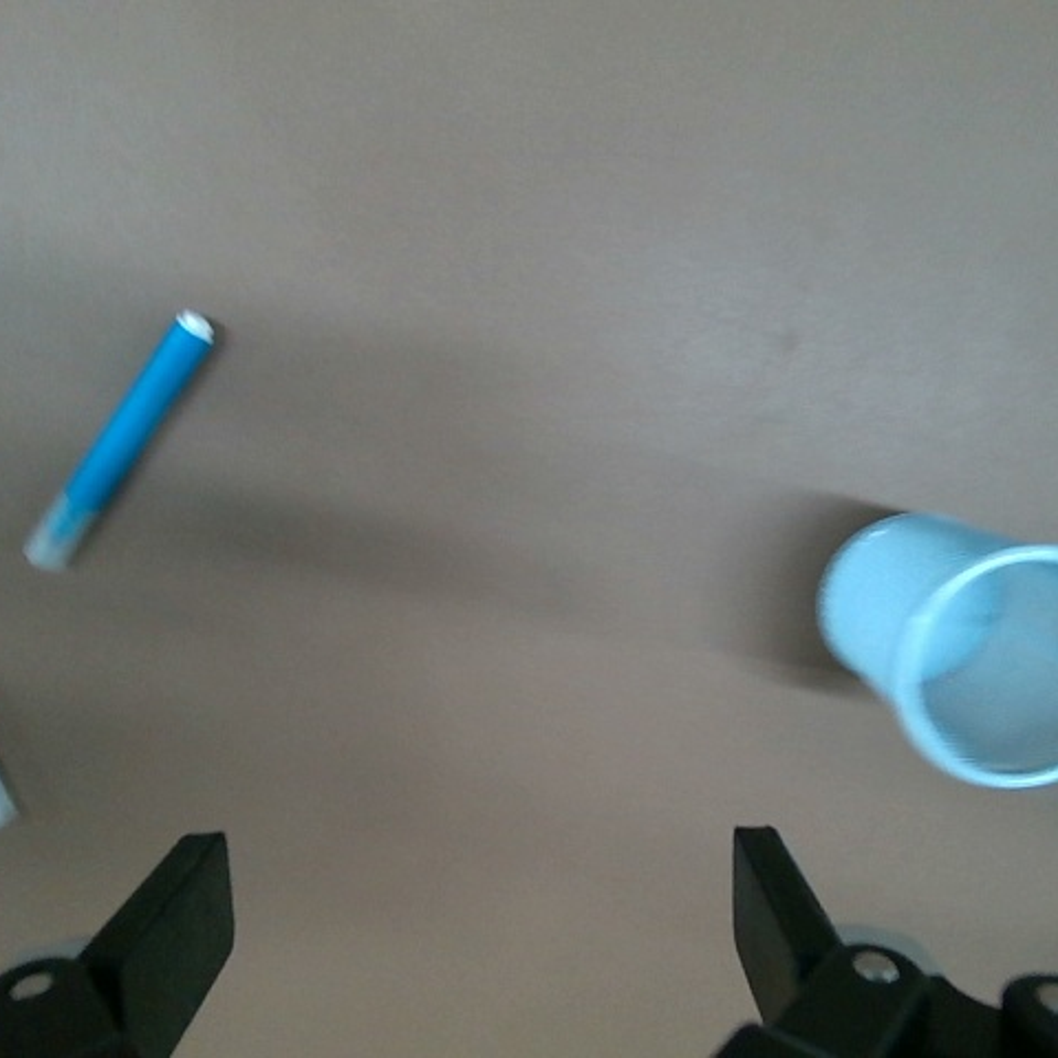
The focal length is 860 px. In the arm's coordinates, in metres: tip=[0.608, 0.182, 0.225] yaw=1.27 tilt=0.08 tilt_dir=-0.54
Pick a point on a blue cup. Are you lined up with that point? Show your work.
Blue cup: pixel (992, 646)
Spot straight below the gripper: (519, 566)
Error right in the image ≈ 0.209 m
Error up in the image ≈ -0.036 m
Image right, in the arm's axes = (cos(yaw), sin(yaw)) = (cos(1.27), sin(1.27)) = (0.296, 0.955)
Image up, in the arm's axes = (-sin(yaw), cos(yaw)) = (-0.955, 0.296)
Move = error right × image right + error up × image up = 0.209 × (0.296, 0.955) + (-0.036) × (-0.955, 0.296) = (0.096, 0.189) m
New position = tip + move = (0.608, 0.182) + (0.096, 0.189) = (0.704, 0.371) m
Length of the move = √(0.096² + 0.189²) = 0.212 m
Lined up (within 0.02 m)? 0.212 ≥ 0.02, so no
